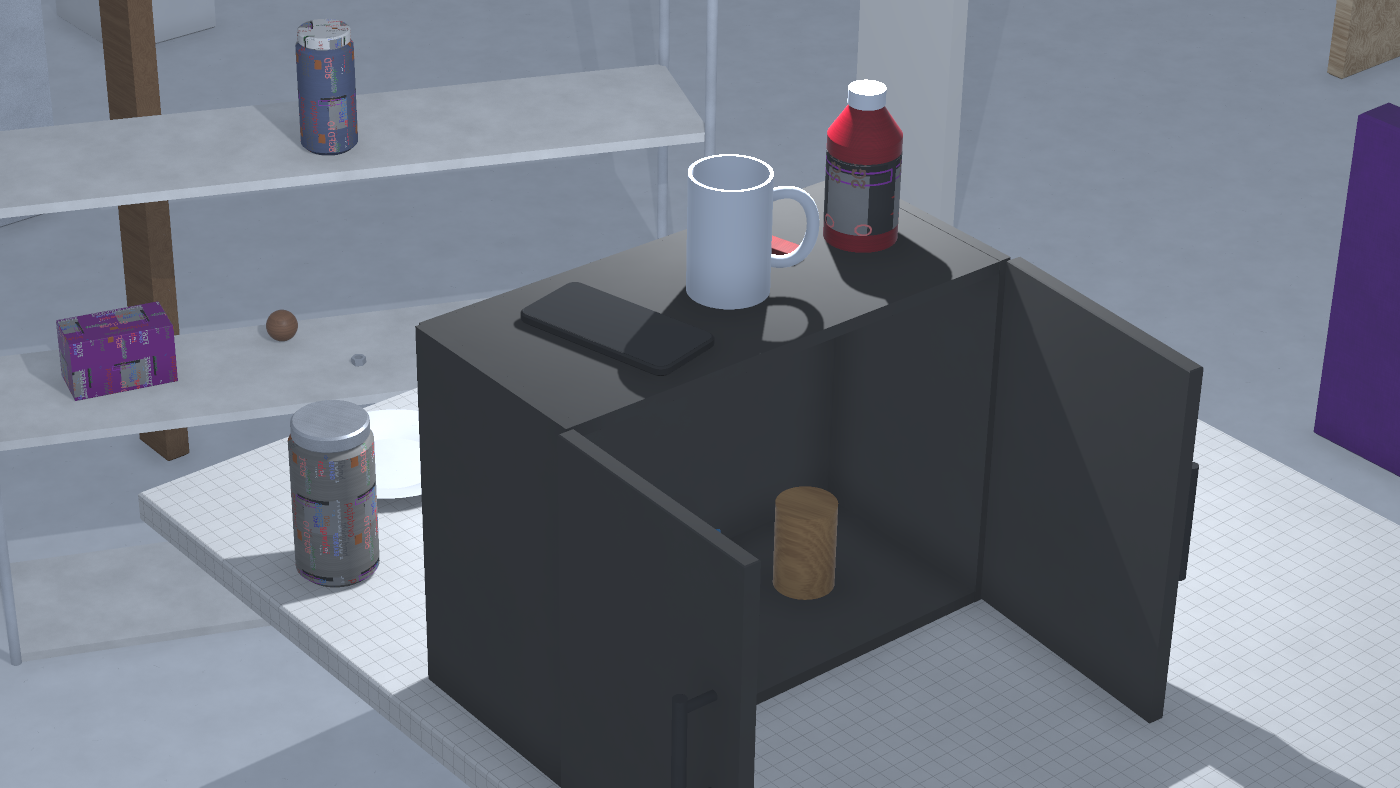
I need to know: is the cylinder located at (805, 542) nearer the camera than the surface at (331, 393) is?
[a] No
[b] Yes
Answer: b
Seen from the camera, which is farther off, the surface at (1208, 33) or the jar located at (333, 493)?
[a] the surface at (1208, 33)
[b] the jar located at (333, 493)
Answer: a
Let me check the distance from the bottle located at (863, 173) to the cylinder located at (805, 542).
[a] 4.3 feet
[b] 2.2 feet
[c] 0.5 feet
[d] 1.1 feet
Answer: d
